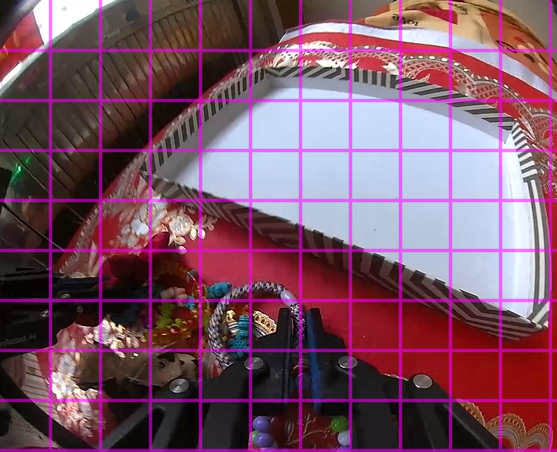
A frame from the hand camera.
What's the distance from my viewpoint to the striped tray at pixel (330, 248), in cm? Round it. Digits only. 12
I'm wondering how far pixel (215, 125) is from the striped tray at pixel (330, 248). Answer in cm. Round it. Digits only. 22
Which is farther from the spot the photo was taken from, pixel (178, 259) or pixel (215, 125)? pixel (215, 125)
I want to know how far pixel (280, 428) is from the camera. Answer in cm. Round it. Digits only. 9
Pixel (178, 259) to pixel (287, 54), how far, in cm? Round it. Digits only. 40
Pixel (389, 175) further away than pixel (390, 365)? Yes.
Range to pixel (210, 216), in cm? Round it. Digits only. 19
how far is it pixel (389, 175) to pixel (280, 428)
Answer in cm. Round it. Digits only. 19
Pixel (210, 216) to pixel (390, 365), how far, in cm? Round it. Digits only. 17
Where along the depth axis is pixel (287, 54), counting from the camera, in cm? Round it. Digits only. 36
